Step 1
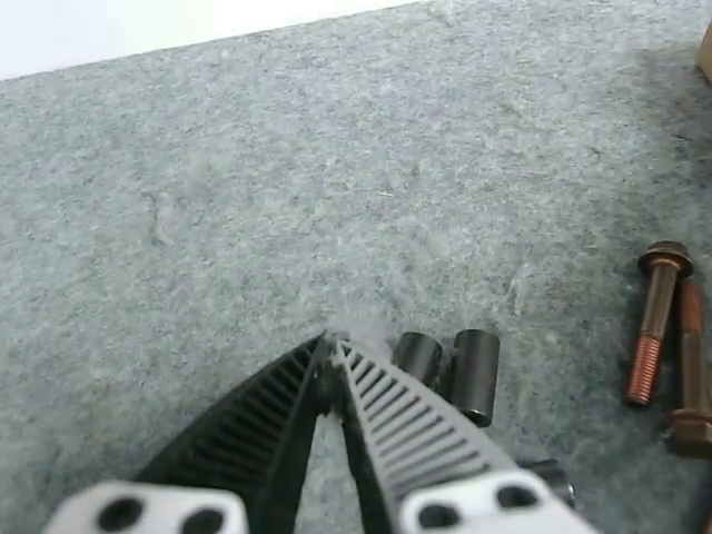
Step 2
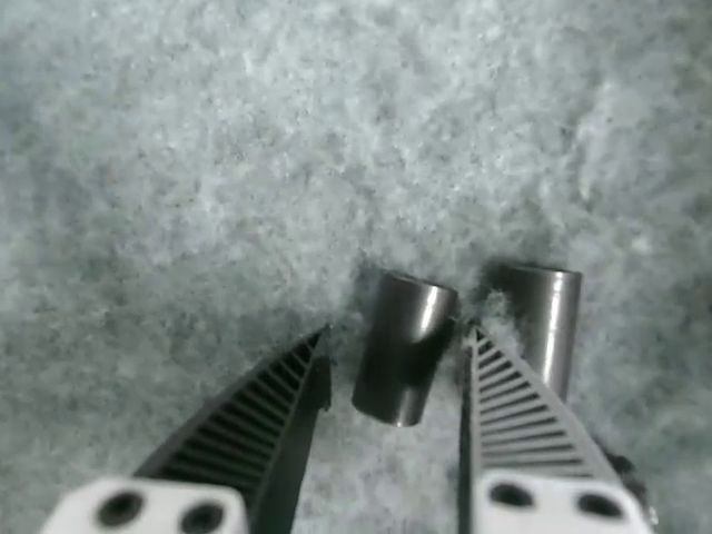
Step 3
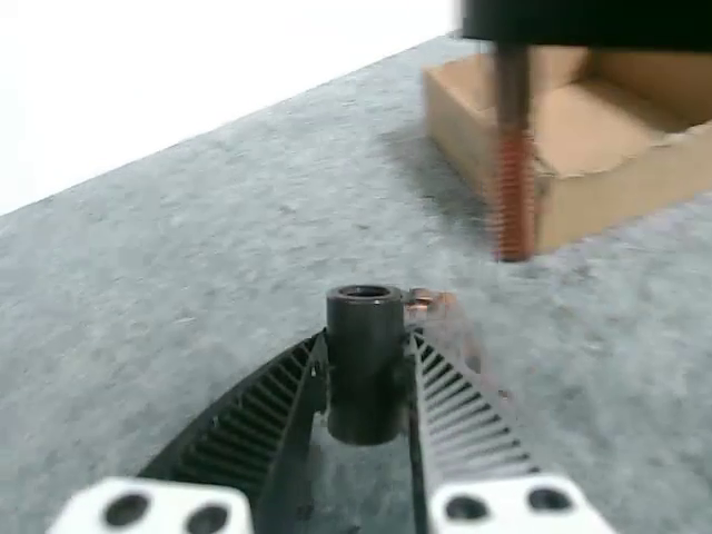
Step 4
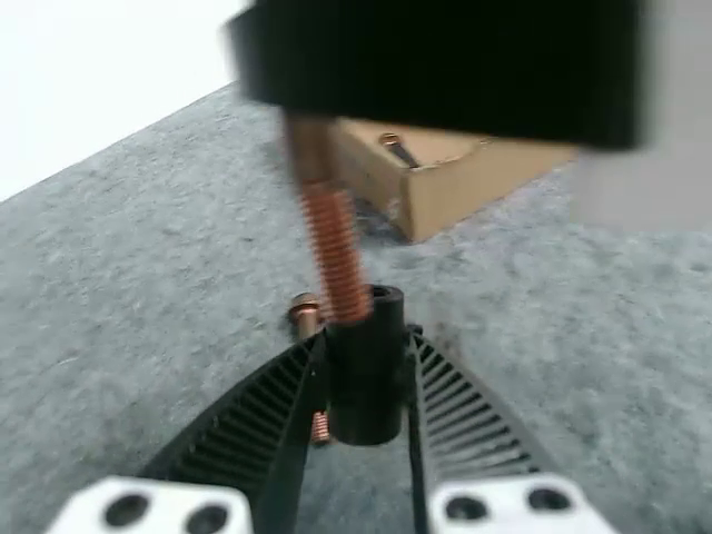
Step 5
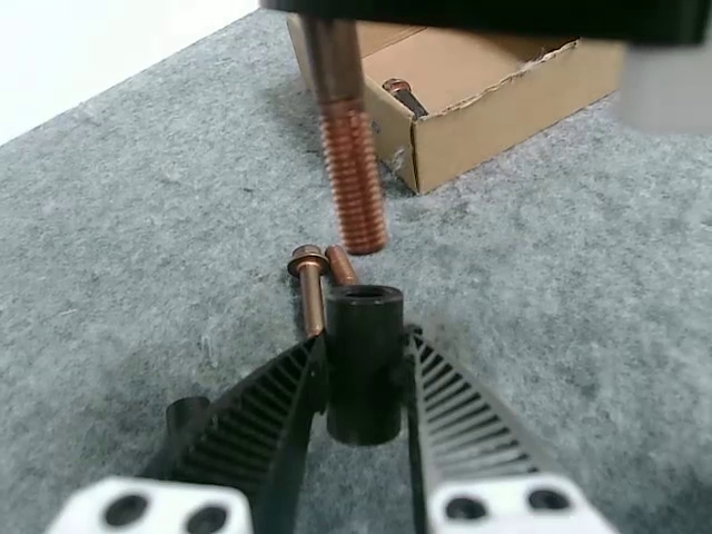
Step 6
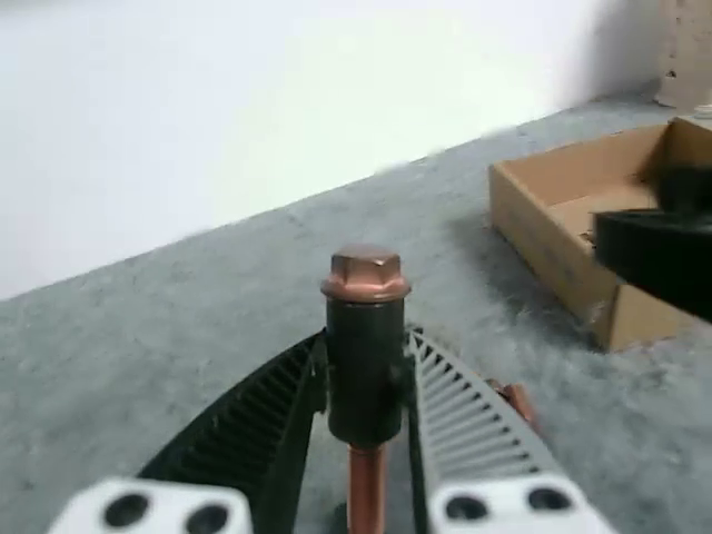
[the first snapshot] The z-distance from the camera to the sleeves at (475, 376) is 18.4 centimeters.
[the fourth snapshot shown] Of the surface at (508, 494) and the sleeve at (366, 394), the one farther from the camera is the sleeve at (366, 394).
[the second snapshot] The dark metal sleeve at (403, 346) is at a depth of 12.1 centimeters.
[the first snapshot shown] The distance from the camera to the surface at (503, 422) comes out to 18.7 centimeters.
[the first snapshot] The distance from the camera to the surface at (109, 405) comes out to 21.3 centimeters.
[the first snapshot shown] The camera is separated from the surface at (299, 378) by 11.7 centimeters.
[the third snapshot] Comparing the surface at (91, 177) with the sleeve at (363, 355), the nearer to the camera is the sleeve at (363, 355).
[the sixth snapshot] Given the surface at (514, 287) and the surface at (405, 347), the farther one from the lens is the surface at (514, 287).
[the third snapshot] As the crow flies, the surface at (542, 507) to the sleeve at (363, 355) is 5.8 centimeters.
